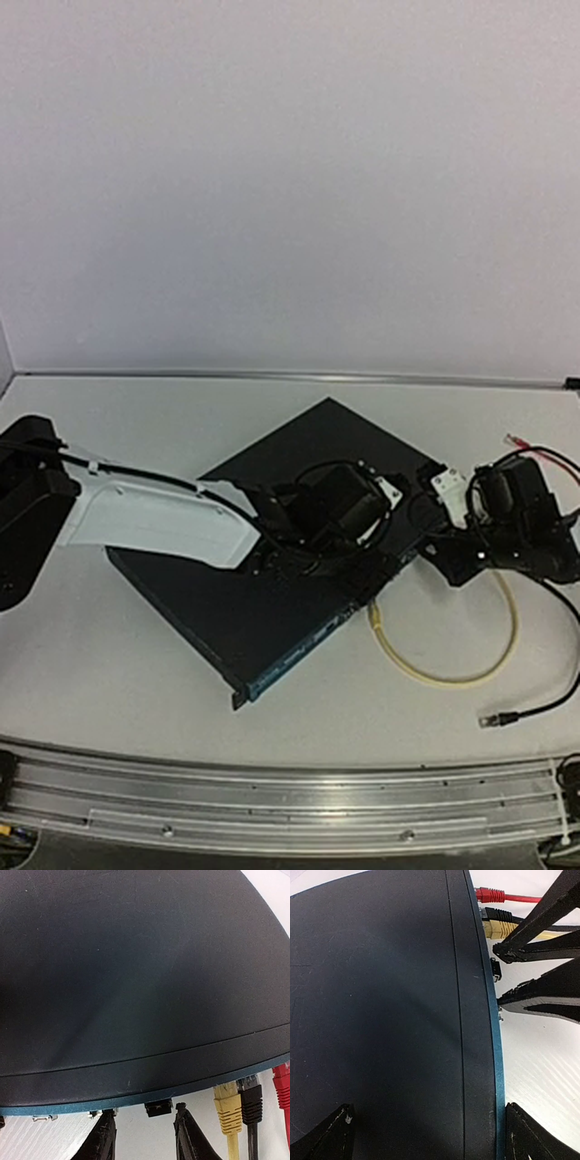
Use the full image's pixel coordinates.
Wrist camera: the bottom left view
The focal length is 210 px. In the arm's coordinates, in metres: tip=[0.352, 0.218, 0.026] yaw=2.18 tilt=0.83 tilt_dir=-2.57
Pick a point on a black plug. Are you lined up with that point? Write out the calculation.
Black plug: pixel (252, 1104)
Where the gripper would land if lowered straight down: (143, 1114)
Error right in the picture ≈ 0.061 m
Error up in the picture ≈ 0.003 m
Picture right, in the arm's axes = (cos(yaw), sin(yaw)) = (cos(2.18), sin(2.18)) = (-0.572, 0.820)
Picture up, in the arm's axes = (-sin(yaw), cos(yaw)) = (-0.820, -0.572)
Move = error right * picture right + error up * picture up = 0.061 * (-0.572, 0.820) + 0.003 * (-0.820, -0.572) = (-0.037, 0.048) m
New position = tip + move = (0.352, 0.218) + (-0.037, 0.048) = (0.315, 0.266) m
Length of the move = sqrt((-0.037)^2 + 0.048^2) = 0.061 m
Lined up (within 0.02 m)? 0.061 >= 0.02, so no
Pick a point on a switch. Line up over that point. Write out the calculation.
Switch: pixel (139, 991)
Where the gripper would land if lowered straight down: (143, 1114)
Error right in the picture ≈ -0.002 m
Error up in the picture ≈ 0.065 m
Picture right, in the arm's axes = (cos(yaw), sin(yaw)) = (cos(2.18), sin(2.18)) = (-0.572, 0.820)
Picture up, in the arm's axes = (-sin(yaw), cos(yaw)) = (-0.820, -0.572)
Move = error right * picture right + error up * picture up = -0.002 * (-0.572, 0.820) + 0.065 * (-0.820, -0.572) = (-0.052, -0.039) m
New position = tip + move = (0.352, 0.218) + (-0.052, -0.039) = (0.300, 0.179) m
Length of the move = sqrt((-0.052)^2 + (-0.039)^2) = 0.065 m
Already lined up (within 0.02 m)? 0.065 >= 0.02, so no
